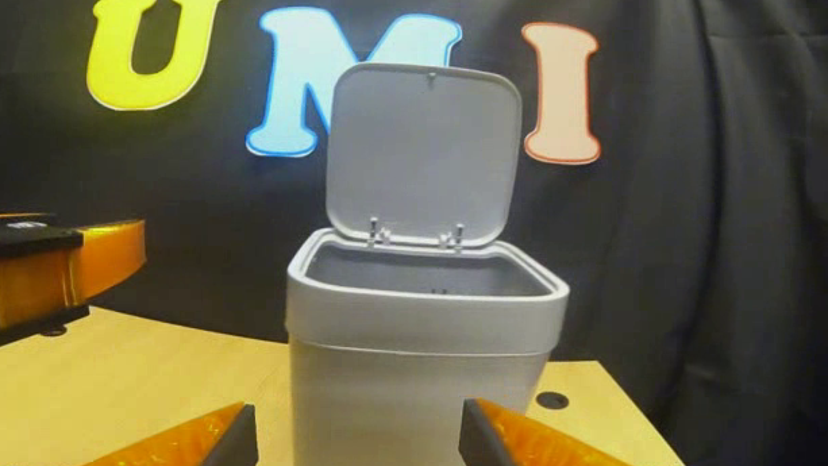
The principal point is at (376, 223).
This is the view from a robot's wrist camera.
Relative to the camera, what is the 3D location of the lid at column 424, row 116? Give three values in centimeters along the axes x forward, y left, z up.

[41.3, -6.0, 12.0]

